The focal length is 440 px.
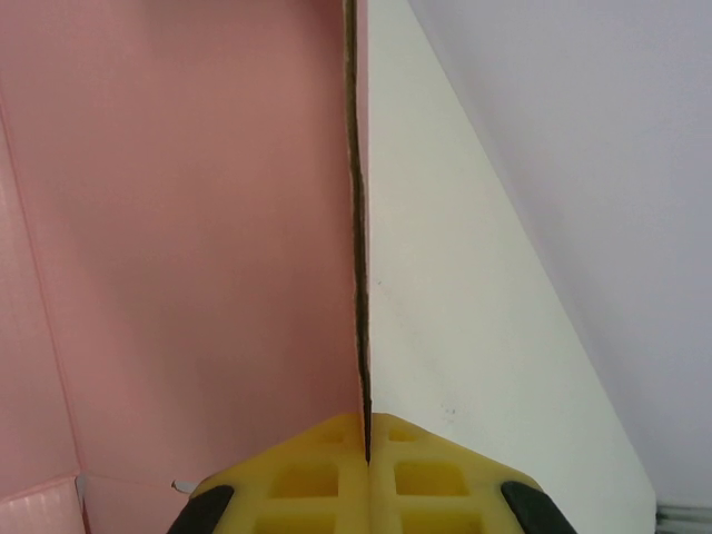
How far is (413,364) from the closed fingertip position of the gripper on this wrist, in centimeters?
21.3

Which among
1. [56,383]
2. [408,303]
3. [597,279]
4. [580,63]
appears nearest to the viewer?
[56,383]

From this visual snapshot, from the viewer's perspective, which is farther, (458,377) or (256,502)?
(458,377)

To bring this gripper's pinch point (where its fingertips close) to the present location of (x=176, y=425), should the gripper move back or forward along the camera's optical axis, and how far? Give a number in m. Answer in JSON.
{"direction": "forward", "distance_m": 0.036}

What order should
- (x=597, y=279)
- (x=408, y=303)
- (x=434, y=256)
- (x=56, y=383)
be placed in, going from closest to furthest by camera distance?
(x=56, y=383), (x=408, y=303), (x=434, y=256), (x=597, y=279)

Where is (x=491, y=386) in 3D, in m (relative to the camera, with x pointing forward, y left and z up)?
(0.360, -0.110, -0.100)

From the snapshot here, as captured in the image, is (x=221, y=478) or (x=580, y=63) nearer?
(x=221, y=478)

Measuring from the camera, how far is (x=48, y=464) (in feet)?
0.371

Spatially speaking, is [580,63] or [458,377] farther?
[580,63]

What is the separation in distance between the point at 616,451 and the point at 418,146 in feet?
1.384

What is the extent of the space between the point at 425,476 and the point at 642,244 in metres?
0.472

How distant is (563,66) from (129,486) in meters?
0.481

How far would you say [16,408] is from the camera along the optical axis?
0.365 feet

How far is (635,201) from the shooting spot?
0.435 meters

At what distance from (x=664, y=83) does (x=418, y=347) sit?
33.0 cm

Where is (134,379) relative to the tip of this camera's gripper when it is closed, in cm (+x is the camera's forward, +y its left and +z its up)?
(3.5, 6.8, 0.2)

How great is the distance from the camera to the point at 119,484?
0.123m

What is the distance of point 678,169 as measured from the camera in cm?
40.4

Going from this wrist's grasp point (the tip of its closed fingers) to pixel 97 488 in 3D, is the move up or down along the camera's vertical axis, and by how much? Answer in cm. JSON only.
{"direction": "down", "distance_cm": 2.7}

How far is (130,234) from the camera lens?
132mm

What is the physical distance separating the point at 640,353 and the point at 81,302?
54.7cm

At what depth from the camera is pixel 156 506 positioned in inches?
4.86

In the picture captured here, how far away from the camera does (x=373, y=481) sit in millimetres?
65

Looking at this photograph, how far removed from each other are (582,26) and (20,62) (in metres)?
0.448

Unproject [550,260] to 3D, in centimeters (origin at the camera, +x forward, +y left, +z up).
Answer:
(50.8, -22.5, 0.7)

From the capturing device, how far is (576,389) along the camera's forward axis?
1.555 feet

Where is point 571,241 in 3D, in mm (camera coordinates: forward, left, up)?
(486, -239, 28)
